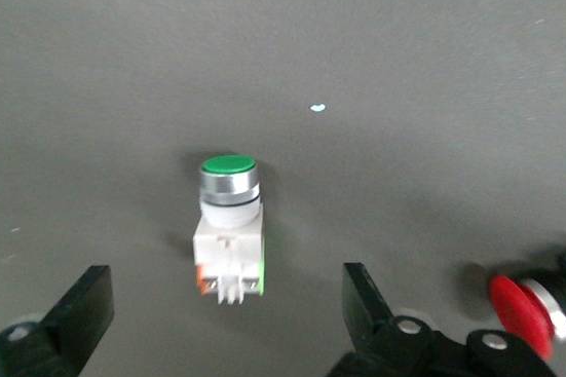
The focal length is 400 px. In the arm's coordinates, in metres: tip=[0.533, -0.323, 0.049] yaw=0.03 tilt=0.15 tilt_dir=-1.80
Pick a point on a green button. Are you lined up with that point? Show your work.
Green button: pixel (228, 219)
Where the gripper would land: (232, 268)
Gap right in the image ≈ -0.001 m
Gap up in the image ≈ 0.022 m
Image right, in the arm's axes = (cos(yaw), sin(yaw)) = (cos(0.03), sin(0.03)) = (1.000, 0.030)
Image up, in the arm's axes = (-sin(yaw), cos(yaw)) = (-0.030, 1.000)
Move = gap right × image right + gap up × image up = -0.001 × (1.000, 0.030) + 0.022 × (-0.030, 1.000) = (-0.002, 0.022) m
Target = tip + move = (0.533, -0.323) + (-0.002, 0.022) = (0.531, -0.301) m
Length of the move = √((-0.002)² + 0.022²) = 0.022 m
Lined up (within 0.02 m)? 0.022 ≥ 0.02, so no
